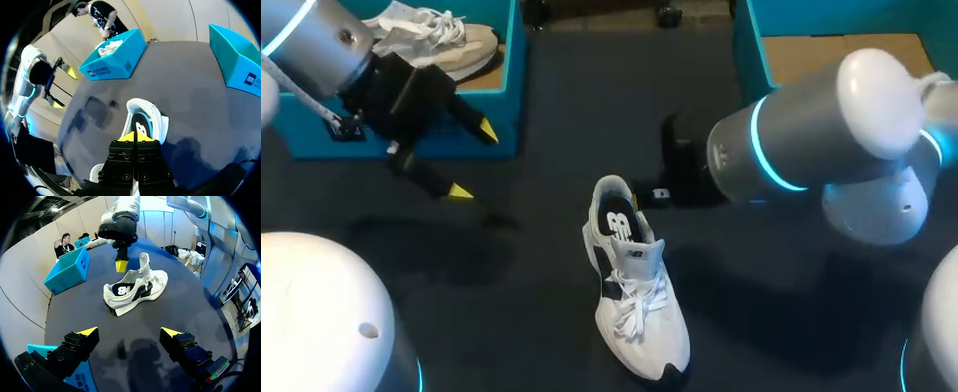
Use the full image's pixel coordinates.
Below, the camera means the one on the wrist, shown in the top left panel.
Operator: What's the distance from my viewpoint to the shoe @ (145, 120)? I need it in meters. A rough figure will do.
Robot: 0.14m
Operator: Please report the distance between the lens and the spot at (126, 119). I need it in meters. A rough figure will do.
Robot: 0.28m
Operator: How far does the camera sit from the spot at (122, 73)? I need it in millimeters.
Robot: 362mm
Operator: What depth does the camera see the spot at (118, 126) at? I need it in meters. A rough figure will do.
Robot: 0.28m
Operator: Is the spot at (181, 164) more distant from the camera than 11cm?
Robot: yes
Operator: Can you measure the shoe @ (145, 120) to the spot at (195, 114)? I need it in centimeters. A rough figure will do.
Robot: 16cm
